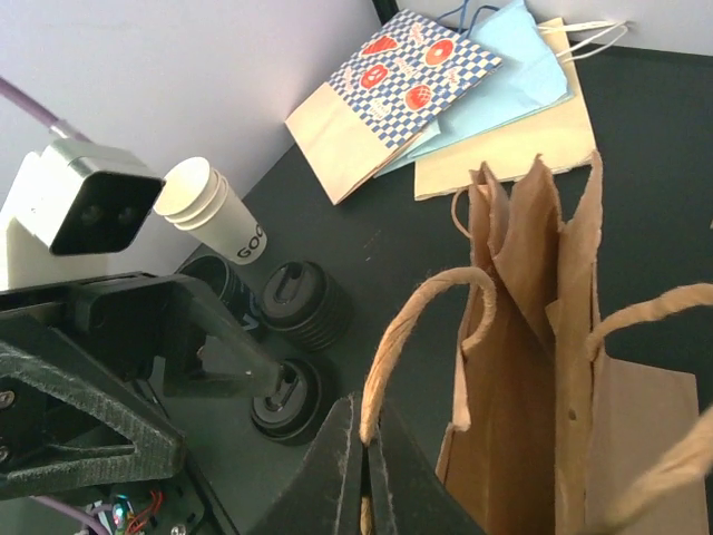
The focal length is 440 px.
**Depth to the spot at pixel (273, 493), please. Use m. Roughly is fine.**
The camera is 0.44 meters from the spot at pixel (273, 493).

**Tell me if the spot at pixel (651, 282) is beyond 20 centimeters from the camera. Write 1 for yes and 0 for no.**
1

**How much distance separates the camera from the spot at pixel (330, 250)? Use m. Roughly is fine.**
Roughly 0.57 meters from the viewpoint.

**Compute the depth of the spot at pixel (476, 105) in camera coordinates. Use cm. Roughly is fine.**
57 centimeters, roughly.

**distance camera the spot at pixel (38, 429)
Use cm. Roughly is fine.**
The spot at pixel (38, 429) sits about 16 centimeters away.

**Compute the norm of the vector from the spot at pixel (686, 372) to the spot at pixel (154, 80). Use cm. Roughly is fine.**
Roughly 70 centimeters in a straight line.

